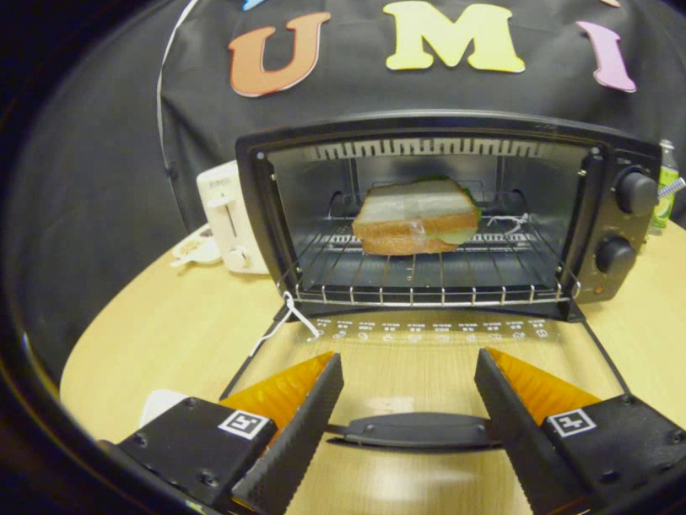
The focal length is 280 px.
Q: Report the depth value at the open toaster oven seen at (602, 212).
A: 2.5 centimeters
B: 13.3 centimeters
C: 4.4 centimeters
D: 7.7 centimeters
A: B
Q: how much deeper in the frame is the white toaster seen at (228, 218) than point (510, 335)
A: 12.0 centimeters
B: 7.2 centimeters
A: A
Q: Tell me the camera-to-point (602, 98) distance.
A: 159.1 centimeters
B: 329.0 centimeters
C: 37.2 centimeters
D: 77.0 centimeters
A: C
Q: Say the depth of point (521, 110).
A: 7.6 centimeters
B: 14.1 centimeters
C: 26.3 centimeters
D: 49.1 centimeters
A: D
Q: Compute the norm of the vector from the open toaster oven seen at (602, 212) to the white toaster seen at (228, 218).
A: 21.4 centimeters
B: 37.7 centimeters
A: B
